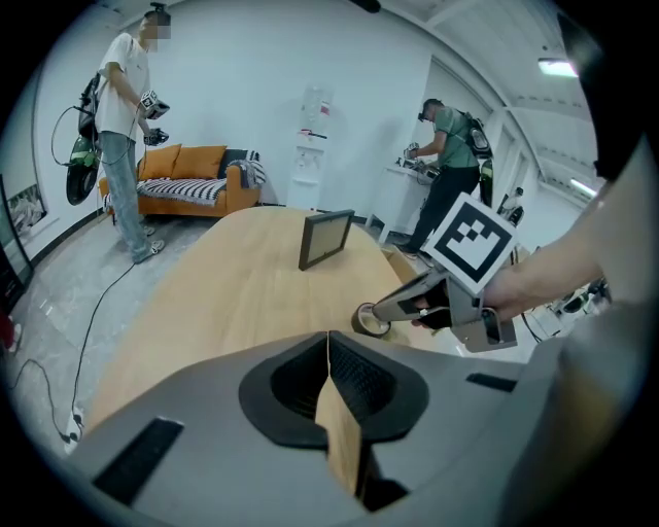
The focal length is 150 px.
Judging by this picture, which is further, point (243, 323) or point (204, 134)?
point (204, 134)

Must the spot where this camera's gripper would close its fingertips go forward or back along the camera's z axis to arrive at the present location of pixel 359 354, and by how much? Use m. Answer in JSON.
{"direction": "back", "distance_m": 0.036}

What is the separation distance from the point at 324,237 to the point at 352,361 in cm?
26.5

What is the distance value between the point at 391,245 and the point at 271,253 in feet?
5.164

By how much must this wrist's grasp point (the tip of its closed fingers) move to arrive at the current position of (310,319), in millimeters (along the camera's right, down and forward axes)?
(-33, 39, 116)

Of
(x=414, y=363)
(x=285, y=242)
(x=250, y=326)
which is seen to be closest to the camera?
(x=414, y=363)

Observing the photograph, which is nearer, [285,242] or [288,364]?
[288,364]

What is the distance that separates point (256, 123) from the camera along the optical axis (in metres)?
1.150

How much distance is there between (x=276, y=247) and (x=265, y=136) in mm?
1559

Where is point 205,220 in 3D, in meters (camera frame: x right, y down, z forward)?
(-1.140, -0.358, 1.229)

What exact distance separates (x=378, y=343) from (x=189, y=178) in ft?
5.915

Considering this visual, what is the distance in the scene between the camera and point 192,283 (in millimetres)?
217

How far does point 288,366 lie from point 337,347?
3.5 cm

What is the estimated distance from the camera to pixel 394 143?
4.766 ft

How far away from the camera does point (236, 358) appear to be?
67mm

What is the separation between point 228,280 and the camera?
246mm

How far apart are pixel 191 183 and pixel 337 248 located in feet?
4.484

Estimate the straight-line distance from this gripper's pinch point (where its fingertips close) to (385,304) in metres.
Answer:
0.106

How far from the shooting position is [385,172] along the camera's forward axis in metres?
1.574

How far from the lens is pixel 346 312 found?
25.1 cm

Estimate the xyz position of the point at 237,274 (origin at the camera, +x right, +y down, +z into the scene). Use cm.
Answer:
(-16.4, 2.9, 26.3)

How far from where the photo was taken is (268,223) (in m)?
0.453

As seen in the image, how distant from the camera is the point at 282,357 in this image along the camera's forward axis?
70mm

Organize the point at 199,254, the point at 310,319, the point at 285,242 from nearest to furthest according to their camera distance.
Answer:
1. the point at 310,319
2. the point at 199,254
3. the point at 285,242

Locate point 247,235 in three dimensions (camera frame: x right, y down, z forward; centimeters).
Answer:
(-20.5, -6.1, 37.7)

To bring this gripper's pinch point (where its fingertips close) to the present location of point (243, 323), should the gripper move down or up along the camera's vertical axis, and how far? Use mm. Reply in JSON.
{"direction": "down", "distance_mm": 37}

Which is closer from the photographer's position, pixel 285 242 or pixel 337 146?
pixel 285 242
